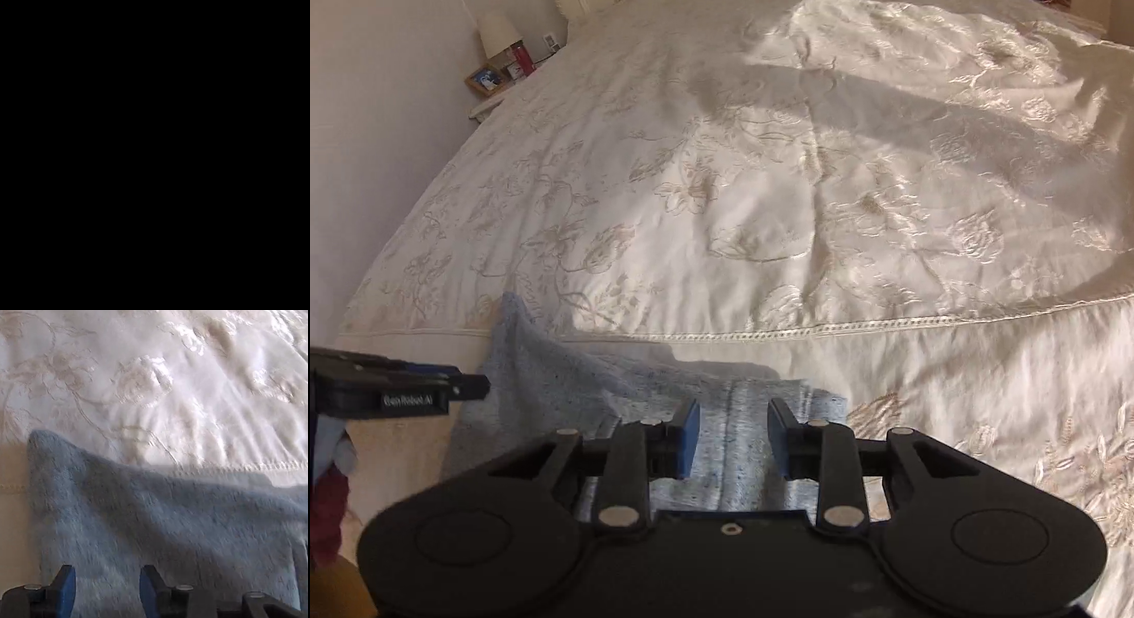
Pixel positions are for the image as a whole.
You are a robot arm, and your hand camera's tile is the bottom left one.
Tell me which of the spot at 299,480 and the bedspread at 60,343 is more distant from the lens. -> The bedspread at 60,343
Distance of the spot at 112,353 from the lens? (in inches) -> 12 inches
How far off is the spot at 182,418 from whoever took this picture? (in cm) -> 27 centimetres
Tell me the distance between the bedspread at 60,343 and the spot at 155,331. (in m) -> 0.10 metres
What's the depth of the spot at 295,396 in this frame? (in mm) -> 295 millimetres
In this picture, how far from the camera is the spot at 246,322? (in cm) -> 34 centimetres
